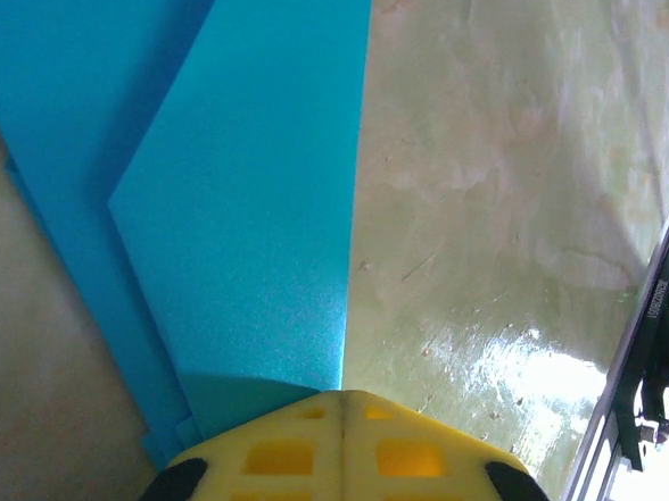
- closest between the pale green marbled table at pixel (521,202) and the spot at pixel (122,216): the spot at pixel (122,216)
- the spot at pixel (266,348) range from camera: 3.1 in
- measured depth of the spot at pixel (338,201): 3.5 in
- depth diff the spot at pixel (634,281) - the spot at pixel (127,33): 8.8 in
- the spot at pixel (190,355) depth from viewpoint: 2.7 in
- depth of the spot at pixel (73,390): 2.5 in
- dist the spot at pixel (338,201) to the pale green marbled table at pixel (521,202): 3.9 in
- the spot at pixel (122,216) distance from the spot at pixel (634,281): 12.5 in
